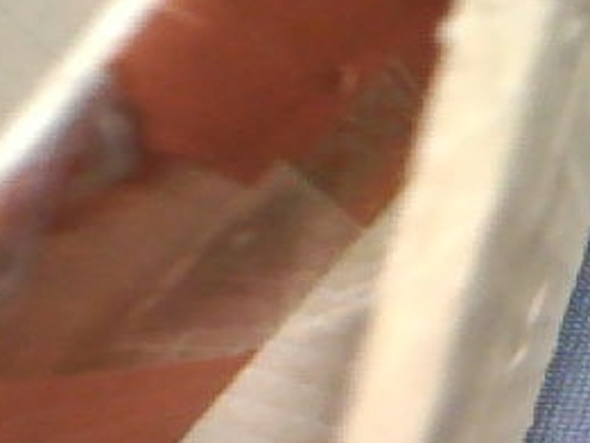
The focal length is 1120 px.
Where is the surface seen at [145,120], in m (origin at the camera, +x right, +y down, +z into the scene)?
(-0.014, -0.010, 0.112)

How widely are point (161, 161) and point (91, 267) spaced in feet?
0.043

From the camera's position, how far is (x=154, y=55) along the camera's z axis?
0.108 m

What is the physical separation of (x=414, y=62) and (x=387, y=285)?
9.8 centimetres

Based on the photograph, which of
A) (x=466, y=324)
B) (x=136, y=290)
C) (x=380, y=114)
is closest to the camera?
(x=466, y=324)

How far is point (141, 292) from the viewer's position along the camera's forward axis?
13.8cm

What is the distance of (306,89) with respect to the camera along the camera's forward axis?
0.144m

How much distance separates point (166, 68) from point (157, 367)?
7.0 centimetres

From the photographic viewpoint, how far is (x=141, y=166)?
4.55 inches

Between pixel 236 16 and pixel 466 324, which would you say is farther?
pixel 236 16

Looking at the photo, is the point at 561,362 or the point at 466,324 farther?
the point at 561,362

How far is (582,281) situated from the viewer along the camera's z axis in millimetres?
261

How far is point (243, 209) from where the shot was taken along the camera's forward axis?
0.150 metres

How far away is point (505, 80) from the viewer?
0.076 metres

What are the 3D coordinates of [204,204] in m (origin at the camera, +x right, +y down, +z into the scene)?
(-0.011, -0.002, 0.138)

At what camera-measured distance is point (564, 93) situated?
0.298 feet

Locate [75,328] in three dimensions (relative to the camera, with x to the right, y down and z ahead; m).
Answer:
(-0.024, 0.012, 0.128)

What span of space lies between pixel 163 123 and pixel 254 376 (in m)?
0.135

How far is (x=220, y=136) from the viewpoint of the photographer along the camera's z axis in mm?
130

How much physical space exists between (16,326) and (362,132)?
2.87 inches

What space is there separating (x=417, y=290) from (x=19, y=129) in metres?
0.042

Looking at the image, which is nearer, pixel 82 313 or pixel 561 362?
pixel 82 313

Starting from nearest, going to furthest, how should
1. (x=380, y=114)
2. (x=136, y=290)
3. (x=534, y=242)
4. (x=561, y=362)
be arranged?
(x=534, y=242)
(x=136, y=290)
(x=380, y=114)
(x=561, y=362)
